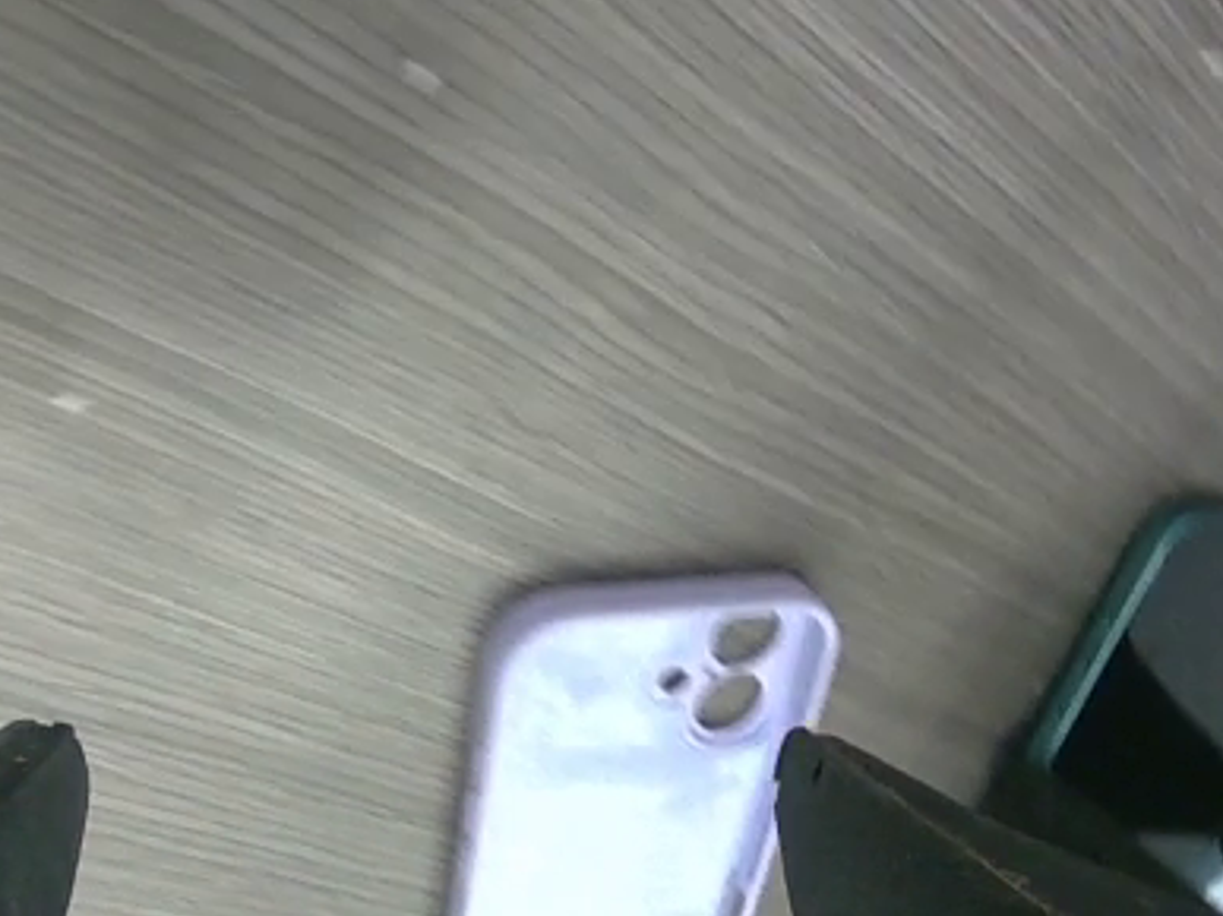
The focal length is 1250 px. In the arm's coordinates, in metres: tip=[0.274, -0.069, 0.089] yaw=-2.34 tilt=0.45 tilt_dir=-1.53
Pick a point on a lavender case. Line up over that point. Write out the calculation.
Lavender case: pixel (617, 813)
Where the gripper would land: (286, 478)
Offset right in the image ≈ 0.070 m
Offset up in the image ≈ -0.095 m
Image right, in the arm's axes = (cos(yaw), sin(yaw)) = (cos(-2.34), sin(-2.34)) = (-0.696, -0.718)
Image up, in the arm's axes = (-sin(yaw), cos(yaw)) = (0.718, -0.696)
Move = offset right × image right + offset up × image up = 0.070 × (-0.696, -0.718) + (-0.095) × (0.718, -0.696) = (-0.117, 0.016) m
New position = tip + move = (0.274, -0.069) + (-0.117, 0.016) = (0.157, -0.053) m
Length of the move = √((-0.117)² + 0.016²) = 0.118 m
Lined up already (within 0.02 m)? 0.118 ≥ 0.02, so no
